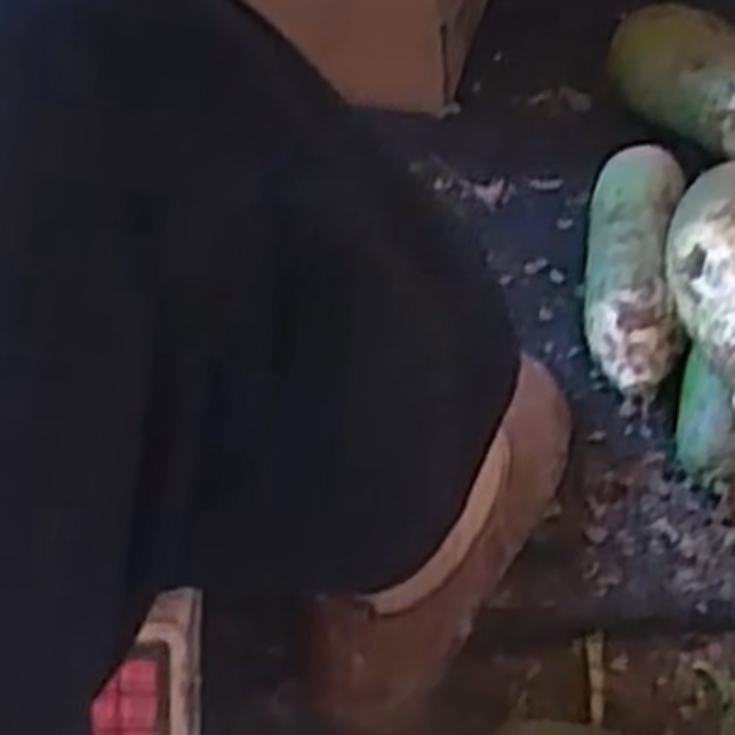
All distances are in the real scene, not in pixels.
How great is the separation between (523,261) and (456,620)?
27.6cm

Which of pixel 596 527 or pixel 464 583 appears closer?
pixel 464 583

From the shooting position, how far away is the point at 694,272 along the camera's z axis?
2.300 ft

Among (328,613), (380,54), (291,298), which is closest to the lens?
(291,298)

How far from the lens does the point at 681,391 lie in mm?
725

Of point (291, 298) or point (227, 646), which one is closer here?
point (291, 298)

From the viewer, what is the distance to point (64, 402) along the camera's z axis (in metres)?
0.286

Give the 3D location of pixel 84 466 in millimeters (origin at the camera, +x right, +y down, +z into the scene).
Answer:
(-57, 20, 292)

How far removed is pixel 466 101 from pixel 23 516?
2.294 ft

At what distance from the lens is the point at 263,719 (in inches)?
27.06

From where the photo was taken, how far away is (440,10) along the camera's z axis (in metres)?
0.832

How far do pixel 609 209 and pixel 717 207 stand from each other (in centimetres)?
10.6

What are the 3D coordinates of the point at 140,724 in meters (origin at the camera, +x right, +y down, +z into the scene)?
(-0.100, 0.157, 0.622)

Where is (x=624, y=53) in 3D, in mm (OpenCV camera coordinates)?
(162, -198, 909)

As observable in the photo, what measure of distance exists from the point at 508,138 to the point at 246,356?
0.604 m

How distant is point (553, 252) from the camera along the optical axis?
0.848 meters

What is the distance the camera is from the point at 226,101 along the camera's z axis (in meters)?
0.306

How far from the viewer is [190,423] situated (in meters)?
0.338

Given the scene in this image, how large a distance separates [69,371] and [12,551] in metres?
0.041

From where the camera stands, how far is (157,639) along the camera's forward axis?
2.048ft

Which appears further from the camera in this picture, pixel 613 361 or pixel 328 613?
pixel 613 361

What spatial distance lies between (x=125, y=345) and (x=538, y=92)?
2.267ft

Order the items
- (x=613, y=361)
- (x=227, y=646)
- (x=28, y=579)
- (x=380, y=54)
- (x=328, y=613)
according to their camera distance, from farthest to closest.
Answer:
(x=380, y=54)
(x=613, y=361)
(x=227, y=646)
(x=328, y=613)
(x=28, y=579)
